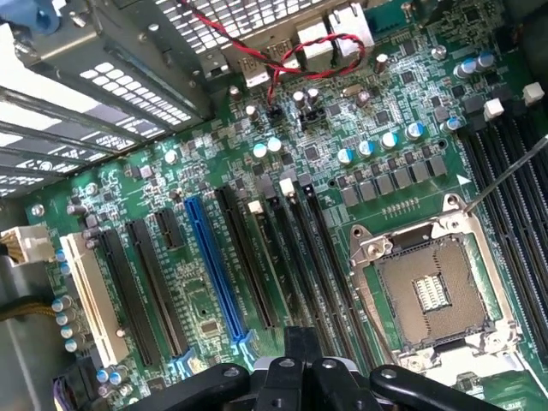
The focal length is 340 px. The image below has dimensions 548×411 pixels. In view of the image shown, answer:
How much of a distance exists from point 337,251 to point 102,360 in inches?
6.31

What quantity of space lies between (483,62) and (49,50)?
0.203m

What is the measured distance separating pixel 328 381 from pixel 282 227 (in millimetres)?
119

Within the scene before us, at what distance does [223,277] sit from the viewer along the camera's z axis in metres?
0.202

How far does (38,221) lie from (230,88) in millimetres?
158

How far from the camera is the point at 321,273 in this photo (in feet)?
0.657

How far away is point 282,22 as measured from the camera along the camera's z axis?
168 millimetres

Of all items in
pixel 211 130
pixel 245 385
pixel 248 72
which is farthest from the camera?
pixel 211 130

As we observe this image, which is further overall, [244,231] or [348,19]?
[244,231]

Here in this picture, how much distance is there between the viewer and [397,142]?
7.75 inches

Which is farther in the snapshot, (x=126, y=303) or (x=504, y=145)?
(x=126, y=303)

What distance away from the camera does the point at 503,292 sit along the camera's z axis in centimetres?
19.2

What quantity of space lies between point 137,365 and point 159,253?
0.252ft

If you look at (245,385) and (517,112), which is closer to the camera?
(245,385)

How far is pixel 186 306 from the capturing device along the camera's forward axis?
21.6 cm

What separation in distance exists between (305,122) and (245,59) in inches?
1.93

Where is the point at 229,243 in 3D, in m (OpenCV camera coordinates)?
(-0.027, 0.021, 0.211)

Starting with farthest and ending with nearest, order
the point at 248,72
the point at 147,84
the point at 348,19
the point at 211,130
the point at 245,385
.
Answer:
the point at 211,130 → the point at 248,72 → the point at 348,19 → the point at 147,84 → the point at 245,385

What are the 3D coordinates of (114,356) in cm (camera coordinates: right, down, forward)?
(-9.8, 9.1, 20.6)

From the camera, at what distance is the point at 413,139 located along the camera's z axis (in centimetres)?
19.5

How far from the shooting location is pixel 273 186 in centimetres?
19.3

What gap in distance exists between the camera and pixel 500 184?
0.188 m

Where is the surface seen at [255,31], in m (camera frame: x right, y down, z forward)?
(-0.009, -0.090, 0.169)
